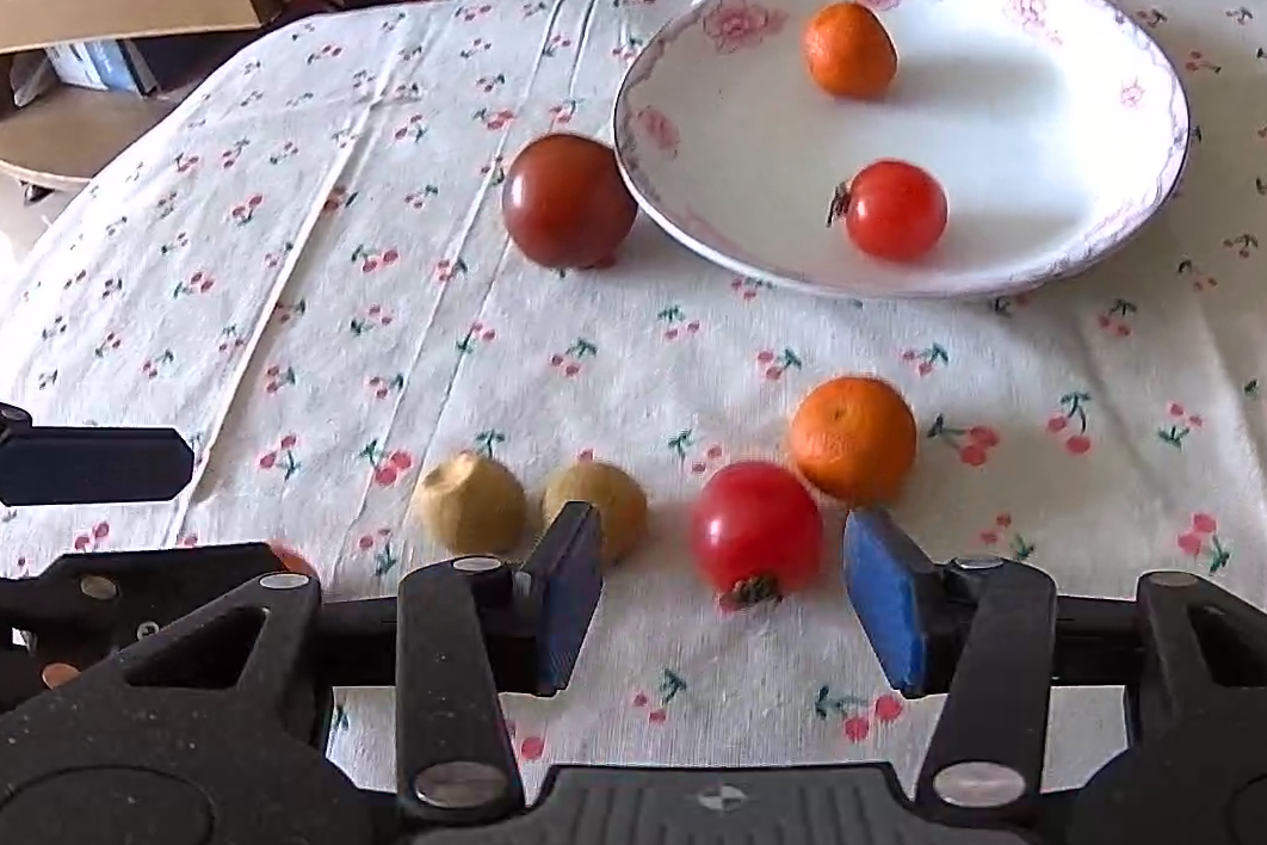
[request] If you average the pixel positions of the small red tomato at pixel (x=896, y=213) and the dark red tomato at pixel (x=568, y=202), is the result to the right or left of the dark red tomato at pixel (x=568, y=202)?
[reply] right
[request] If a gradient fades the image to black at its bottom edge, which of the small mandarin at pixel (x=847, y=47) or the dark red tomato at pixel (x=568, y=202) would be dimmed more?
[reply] the dark red tomato
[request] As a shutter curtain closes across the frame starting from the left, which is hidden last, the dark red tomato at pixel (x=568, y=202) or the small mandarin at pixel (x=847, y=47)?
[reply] the small mandarin
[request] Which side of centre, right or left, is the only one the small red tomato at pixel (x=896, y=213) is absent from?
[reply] left
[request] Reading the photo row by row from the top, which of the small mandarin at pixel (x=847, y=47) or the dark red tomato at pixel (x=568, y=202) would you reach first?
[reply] the small mandarin
